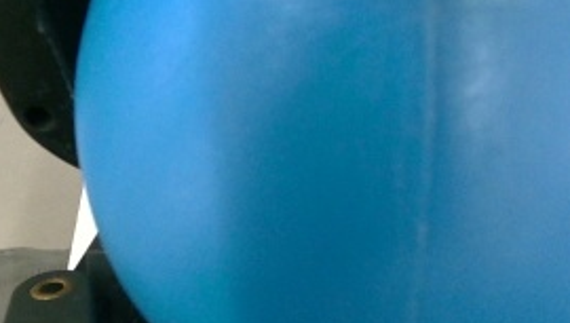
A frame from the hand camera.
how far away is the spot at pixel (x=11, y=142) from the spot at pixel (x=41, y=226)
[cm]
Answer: around 28.3 centimeters
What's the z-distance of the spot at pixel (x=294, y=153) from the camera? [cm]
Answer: around 5.0 centimeters
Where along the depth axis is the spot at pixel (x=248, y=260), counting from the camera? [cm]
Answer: around 5.3 centimeters
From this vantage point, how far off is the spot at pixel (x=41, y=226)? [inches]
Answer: around 39.5 inches
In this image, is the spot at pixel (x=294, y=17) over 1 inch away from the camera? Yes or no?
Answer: yes
